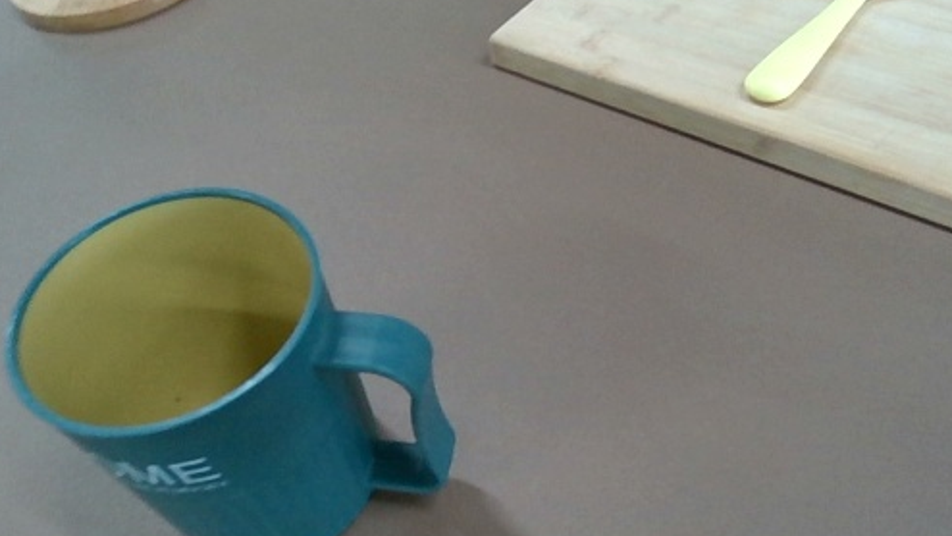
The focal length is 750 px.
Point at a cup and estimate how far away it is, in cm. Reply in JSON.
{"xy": [182, 340], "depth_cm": 24.9}
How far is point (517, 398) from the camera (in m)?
0.28
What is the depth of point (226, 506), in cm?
20.6
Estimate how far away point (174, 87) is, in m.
0.42
